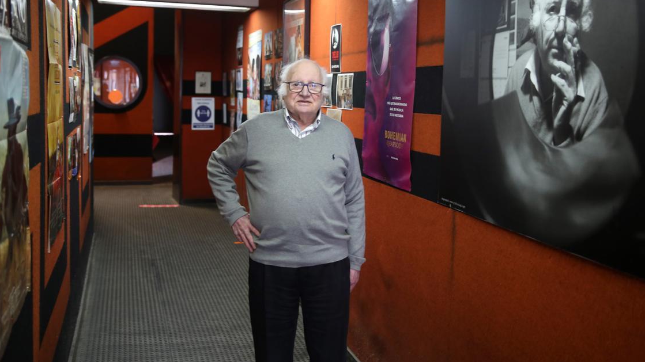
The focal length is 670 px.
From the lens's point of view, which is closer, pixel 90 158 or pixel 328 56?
pixel 328 56

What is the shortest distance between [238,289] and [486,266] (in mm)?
3129

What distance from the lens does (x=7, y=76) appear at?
65.6 inches

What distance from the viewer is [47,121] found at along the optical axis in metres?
2.80

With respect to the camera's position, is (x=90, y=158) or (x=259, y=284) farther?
(x=90, y=158)

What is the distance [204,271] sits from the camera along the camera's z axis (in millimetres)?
5660

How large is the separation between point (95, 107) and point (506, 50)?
935 cm

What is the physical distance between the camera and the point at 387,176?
3.26 metres

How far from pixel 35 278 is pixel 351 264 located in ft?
3.82

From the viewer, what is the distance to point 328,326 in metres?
2.55

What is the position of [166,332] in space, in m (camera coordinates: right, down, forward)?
(-0.97, 0.95, 4.20)

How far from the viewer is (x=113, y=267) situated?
5.70 metres

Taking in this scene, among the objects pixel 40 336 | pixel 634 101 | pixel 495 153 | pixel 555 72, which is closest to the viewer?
pixel 634 101

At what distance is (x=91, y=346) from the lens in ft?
12.9

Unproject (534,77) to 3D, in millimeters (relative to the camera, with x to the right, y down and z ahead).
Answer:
(626, -306, 1983)

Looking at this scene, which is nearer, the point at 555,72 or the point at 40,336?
the point at 555,72

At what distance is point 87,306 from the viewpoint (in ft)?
15.3

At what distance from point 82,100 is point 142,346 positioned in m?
2.09

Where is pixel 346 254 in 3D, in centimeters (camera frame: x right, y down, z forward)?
(9, 28, 258)

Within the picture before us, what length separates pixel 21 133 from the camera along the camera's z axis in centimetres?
188

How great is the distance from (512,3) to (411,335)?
60.9 inches

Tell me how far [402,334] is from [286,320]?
80 cm

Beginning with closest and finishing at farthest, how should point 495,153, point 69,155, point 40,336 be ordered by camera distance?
1. point 495,153
2. point 40,336
3. point 69,155
